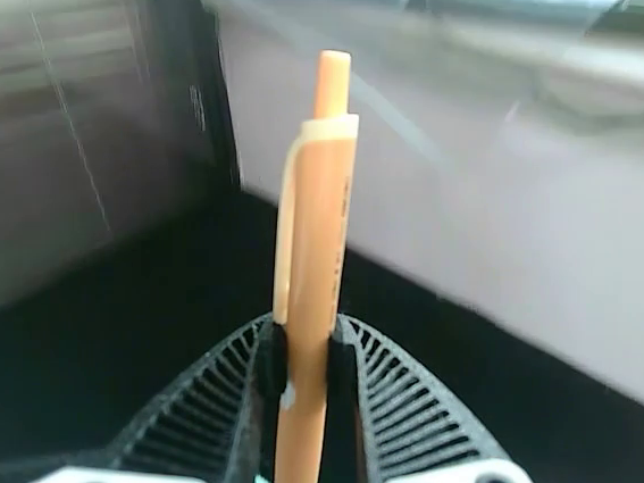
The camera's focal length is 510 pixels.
Operator: Find the distance between the slim yellow plastic pen at pixel (316, 238) and the camera. Report lengths in meters. Tell me briefly.
Robot: It's roughly 0.119 m from the lens.
Operator: What depth would a depth sensor at the camera report for the spot at (141, 207)? Report lengths in meters. Tell me briefly.
Robot: It's 0.685 m away.
Operator: From the camera's point of view, which is nearer: the spot at (139, 306) or the spot at (224, 423)? Tell me briefly.
Robot: Pretty sure it's the spot at (224, 423).
